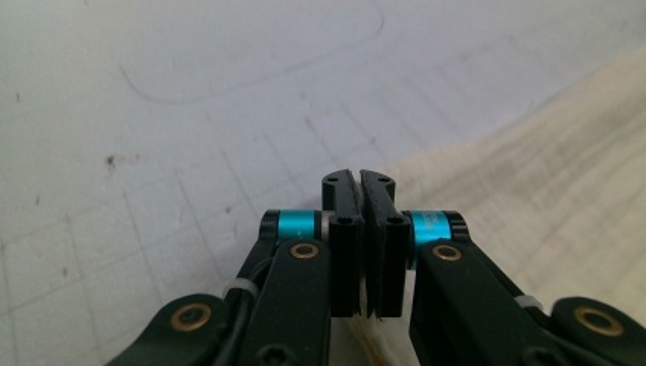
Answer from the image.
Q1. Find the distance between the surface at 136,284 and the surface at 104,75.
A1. Close to 0.102 m.

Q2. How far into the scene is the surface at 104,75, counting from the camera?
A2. Roughly 0.152 m from the viewpoint.

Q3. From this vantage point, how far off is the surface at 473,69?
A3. I'd say 0.178 m.

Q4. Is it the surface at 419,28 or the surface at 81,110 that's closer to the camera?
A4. The surface at 81,110 is closest.

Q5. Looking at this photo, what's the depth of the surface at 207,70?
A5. Roughly 0.159 m from the viewpoint.

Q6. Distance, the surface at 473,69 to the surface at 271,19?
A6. Close to 0.114 m.

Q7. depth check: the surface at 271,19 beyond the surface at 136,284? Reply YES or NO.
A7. YES

